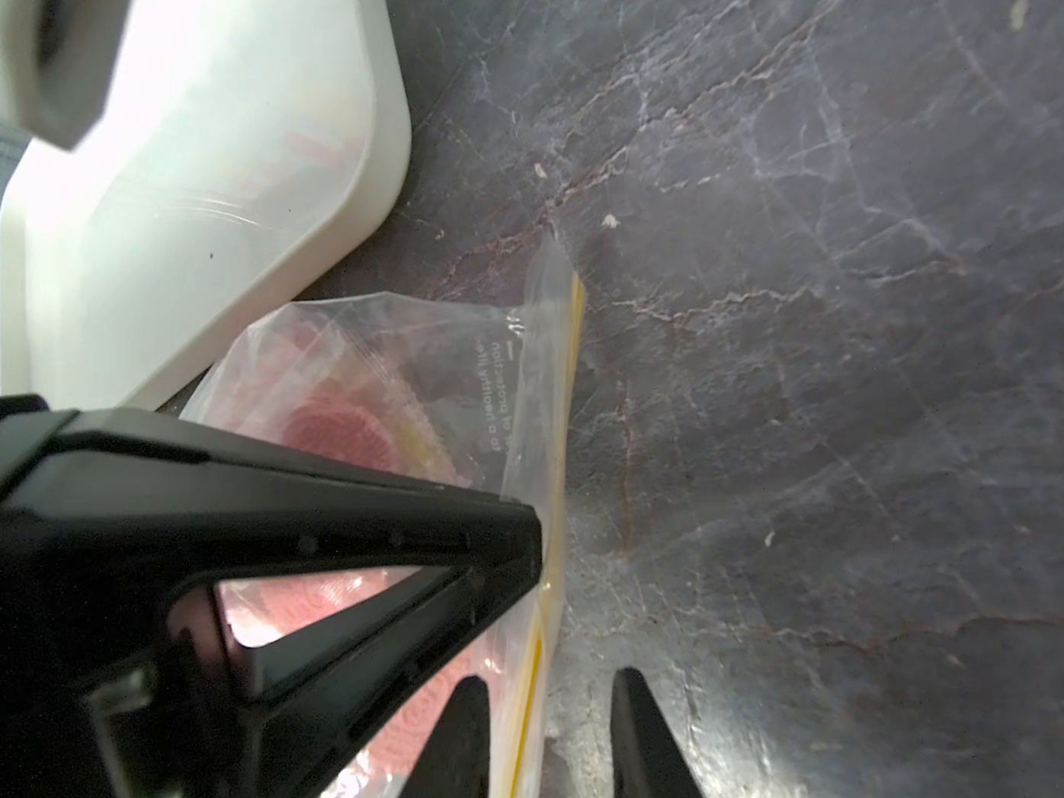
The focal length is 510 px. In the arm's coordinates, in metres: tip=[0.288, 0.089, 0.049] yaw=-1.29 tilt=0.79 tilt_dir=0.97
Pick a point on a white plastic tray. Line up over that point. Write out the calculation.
White plastic tray: pixel (237, 170)
Spot straight below the gripper: (633, 655)
Error right in the image ≈ -0.196 m
Error up in the image ≈ 0.180 m
Image right, in the arm's axes = (cos(yaw), sin(yaw)) = (cos(-1.29), sin(-1.29)) = (0.277, -0.961)
Image up, in the arm's axes = (-sin(yaw), cos(yaw)) = (0.961, 0.277)
Move = error right × image right + error up × image up = -0.196 × (0.277, -0.961) + 0.180 × (0.961, 0.277) = (0.119, 0.238) m
Goal = tip + move = (0.288, 0.089) + (0.119, 0.238) = (0.407, 0.327) m
Length of the move = √(0.119² + 0.238²) = 0.266 m
Lined up to begin with (within 0.02 m)? 0.266 ≥ 0.02, so no
